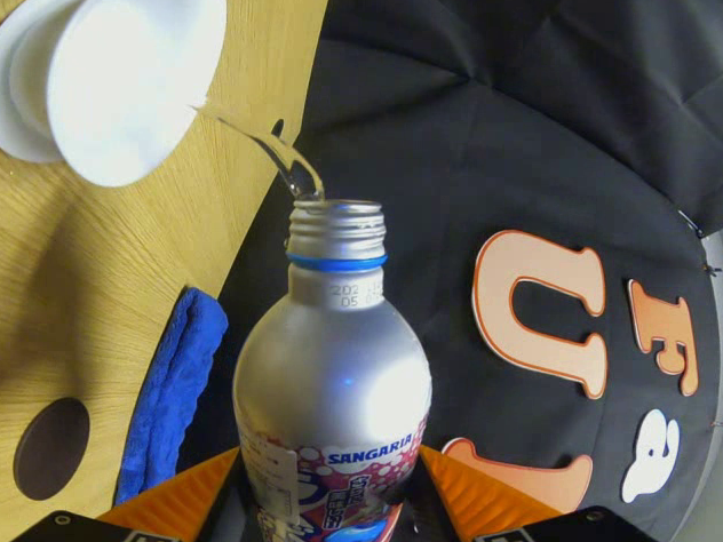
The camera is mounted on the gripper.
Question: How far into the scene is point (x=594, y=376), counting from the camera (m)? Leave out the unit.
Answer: 0.455

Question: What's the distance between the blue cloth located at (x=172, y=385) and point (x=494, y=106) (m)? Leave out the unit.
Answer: 0.718

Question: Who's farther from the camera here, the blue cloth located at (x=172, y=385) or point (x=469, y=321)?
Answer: point (x=469, y=321)

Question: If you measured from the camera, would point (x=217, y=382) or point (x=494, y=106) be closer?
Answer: point (x=217, y=382)

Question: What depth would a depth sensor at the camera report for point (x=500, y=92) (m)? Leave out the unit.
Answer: 0.612

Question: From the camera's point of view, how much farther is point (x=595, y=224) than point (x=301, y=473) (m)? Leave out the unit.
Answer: 0.492

